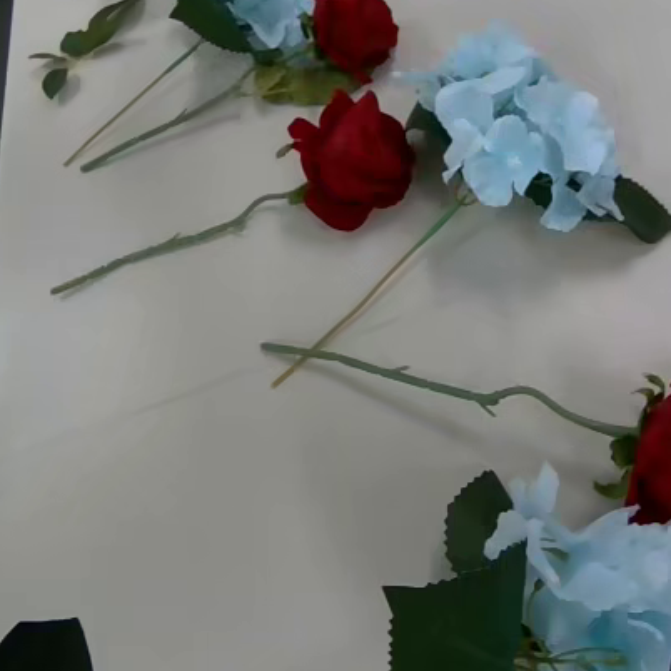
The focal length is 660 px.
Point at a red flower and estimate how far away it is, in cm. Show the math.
Location: (353, 162)
Opposite edges: (322, 115), (380, 208)
Size in the image = √((380 − 322)² + (208 − 115)²) = 110 px
Actual size ≈ 7.7 cm
Depth = focal length × actual size ÷ size in the image = 660 × 7.7 ÷ 110 = 46.2 cm
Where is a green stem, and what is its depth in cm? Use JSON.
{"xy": [491, 399], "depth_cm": 39.3}
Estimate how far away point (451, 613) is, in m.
0.22
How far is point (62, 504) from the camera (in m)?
0.44
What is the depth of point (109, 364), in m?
0.48
